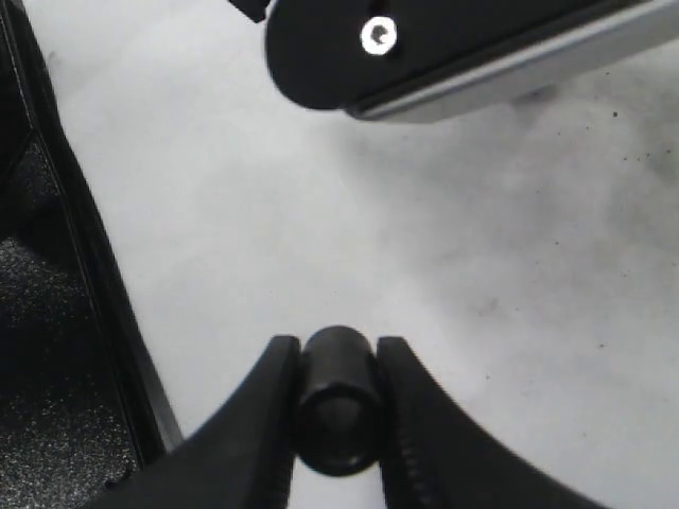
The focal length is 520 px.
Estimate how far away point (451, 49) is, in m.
0.08
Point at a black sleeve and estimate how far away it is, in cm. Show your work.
Pixel: (336, 399)
Endpoints: (295, 405), (382, 397)
Apparent size = √((382 − 295)² + (405 − 397)²) = 87 px
Real size ≈ 1.6 cm
Depth = focal length × real size / apparent size = 520 × 1.6 / 87 = 9.6 cm
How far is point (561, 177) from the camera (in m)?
0.20
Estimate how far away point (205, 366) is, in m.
0.20
